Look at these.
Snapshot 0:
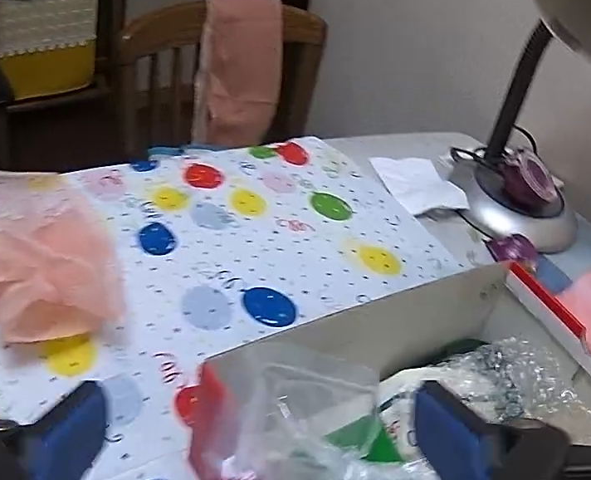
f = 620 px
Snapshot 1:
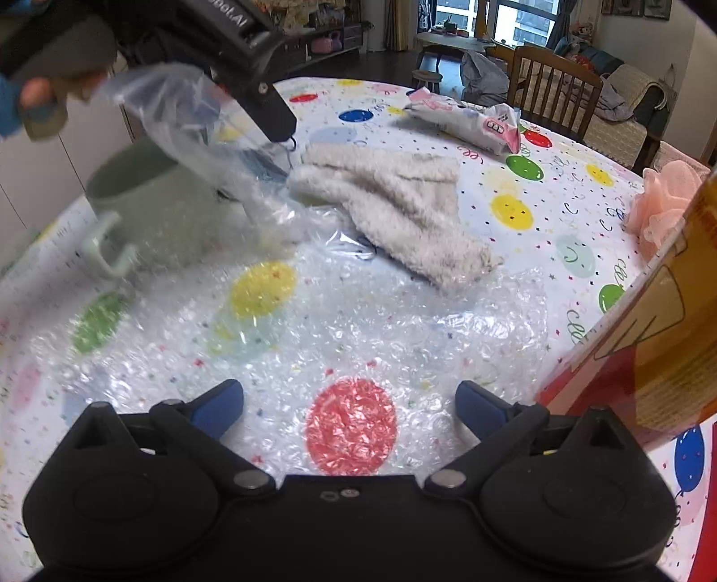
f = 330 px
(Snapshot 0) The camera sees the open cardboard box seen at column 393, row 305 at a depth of 42.6 cm.
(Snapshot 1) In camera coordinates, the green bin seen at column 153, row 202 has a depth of 15.7 cm.
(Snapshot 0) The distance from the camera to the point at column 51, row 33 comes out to 177.0 cm.
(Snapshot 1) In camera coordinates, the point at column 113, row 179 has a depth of 17.4 cm.
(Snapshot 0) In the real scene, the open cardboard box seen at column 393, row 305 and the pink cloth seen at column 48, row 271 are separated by 24.4 cm, point to point.
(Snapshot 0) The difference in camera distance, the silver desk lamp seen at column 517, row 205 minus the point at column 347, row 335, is 28.9 cm.
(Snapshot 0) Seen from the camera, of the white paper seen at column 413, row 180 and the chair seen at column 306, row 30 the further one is the chair.
